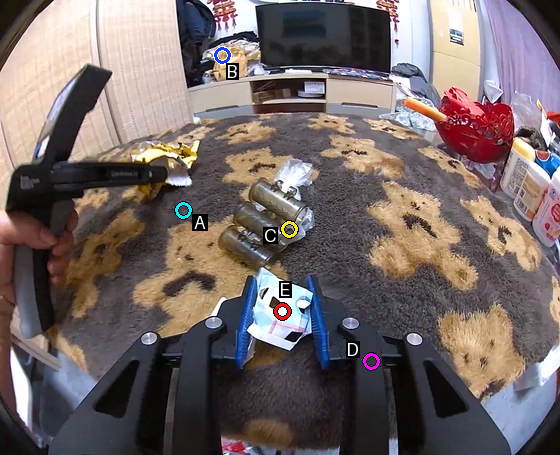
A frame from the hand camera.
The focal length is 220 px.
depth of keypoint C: 13.9 cm
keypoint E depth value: 9.6 cm
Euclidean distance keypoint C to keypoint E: 5.9 cm
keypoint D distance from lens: 5.6 cm
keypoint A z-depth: 19.8 cm
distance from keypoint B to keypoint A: 157.9 cm
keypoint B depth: 112.4 cm
